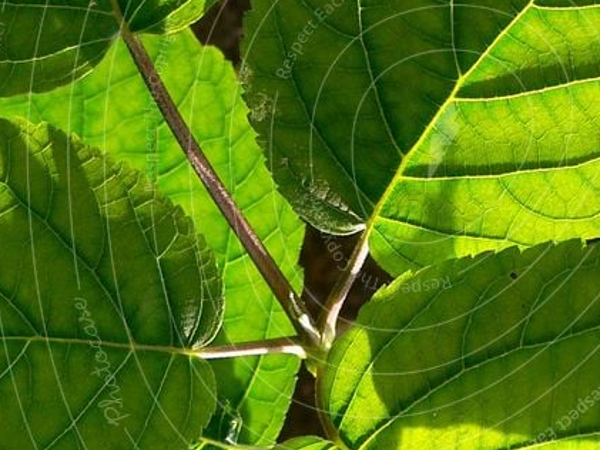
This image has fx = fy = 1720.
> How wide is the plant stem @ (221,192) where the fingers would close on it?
0.3 cm
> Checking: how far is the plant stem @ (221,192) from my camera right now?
28.5 cm
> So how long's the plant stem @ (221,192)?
6.2 cm
